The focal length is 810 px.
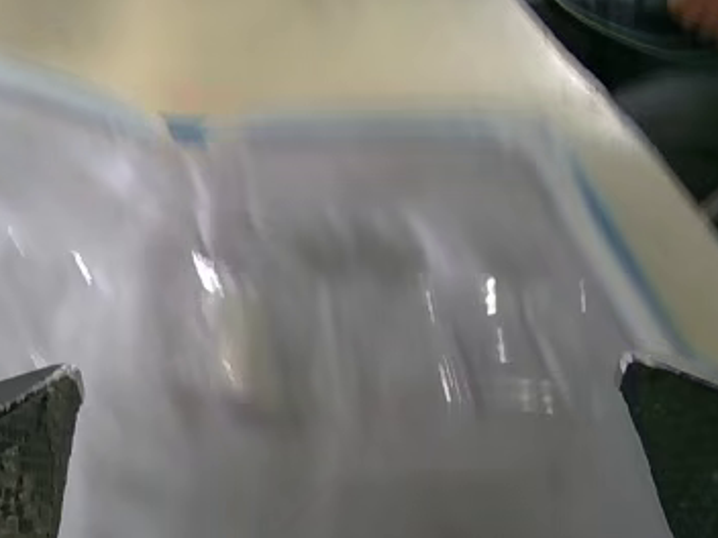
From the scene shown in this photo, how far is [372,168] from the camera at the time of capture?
0.179 metres

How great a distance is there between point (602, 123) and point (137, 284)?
13.7 cm

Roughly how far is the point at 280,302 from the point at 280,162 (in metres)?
0.048

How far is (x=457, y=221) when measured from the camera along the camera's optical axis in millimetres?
164

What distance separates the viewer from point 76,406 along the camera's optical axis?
9.9 centimetres

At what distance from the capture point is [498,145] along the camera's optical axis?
191 mm

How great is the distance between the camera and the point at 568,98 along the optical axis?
0.771 ft

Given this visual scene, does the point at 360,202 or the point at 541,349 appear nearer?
the point at 541,349

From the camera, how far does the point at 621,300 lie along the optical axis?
152 millimetres

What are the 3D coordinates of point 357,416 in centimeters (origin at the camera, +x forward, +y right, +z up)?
(11.9, 0.0, -2.2)

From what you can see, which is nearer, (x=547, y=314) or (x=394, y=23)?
(x=547, y=314)

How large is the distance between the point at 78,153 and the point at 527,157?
0.328 feet

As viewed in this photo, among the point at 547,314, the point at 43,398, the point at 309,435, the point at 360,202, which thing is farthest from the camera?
the point at 360,202

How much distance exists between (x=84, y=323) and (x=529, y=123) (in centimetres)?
12.9

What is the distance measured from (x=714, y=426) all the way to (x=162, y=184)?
116 mm

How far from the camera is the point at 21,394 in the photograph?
3.24 inches

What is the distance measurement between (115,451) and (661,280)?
111 mm

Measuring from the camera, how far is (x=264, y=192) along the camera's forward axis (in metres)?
0.166

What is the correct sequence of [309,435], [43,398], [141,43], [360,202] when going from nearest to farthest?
1. [43,398]
2. [309,435]
3. [360,202]
4. [141,43]

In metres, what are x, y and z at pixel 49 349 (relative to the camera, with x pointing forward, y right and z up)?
(0.121, -0.048, -0.013)

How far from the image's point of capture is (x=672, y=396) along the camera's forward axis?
9.2 centimetres

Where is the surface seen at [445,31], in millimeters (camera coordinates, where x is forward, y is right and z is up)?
(279, 29, 80)

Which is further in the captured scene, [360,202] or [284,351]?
[360,202]
